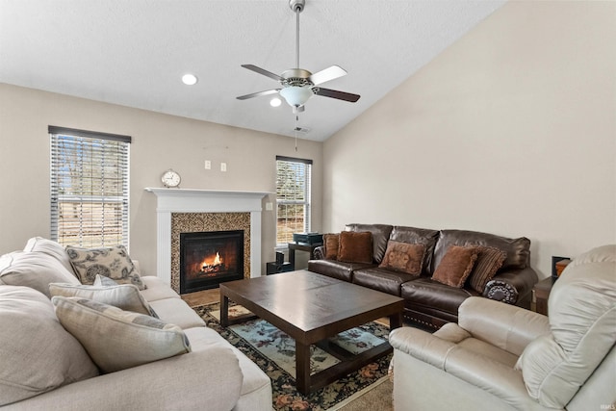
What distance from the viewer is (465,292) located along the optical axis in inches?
108

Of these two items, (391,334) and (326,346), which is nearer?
(391,334)

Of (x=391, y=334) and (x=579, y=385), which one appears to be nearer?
(x=579, y=385)

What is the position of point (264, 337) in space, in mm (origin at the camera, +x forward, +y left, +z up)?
(2791, 412, -1241)

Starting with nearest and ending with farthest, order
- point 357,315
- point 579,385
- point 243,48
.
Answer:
1. point 579,385
2. point 357,315
3. point 243,48

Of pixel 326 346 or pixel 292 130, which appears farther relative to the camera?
pixel 292 130

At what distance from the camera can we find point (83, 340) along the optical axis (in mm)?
1100

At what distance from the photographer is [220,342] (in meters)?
1.70

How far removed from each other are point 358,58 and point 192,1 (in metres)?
1.87

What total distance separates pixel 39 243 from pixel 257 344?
1978mm

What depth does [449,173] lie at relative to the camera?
3.80 meters

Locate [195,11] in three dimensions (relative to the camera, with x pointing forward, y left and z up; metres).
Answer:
(2.63, 1.00, 1.73)

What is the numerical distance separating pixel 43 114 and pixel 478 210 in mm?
5082

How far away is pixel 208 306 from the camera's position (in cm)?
362

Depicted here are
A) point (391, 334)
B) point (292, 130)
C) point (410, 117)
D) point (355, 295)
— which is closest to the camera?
point (391, 334)

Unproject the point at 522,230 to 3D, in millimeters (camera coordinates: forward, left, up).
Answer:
(3205, -2315, -270)

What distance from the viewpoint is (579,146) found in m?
2.81

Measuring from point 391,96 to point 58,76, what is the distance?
4.11m

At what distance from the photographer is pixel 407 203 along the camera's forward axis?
4.27 meters

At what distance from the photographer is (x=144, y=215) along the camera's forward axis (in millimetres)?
3904

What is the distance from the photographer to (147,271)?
394 cm

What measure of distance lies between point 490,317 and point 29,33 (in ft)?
13.9

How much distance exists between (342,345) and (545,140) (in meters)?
2.87
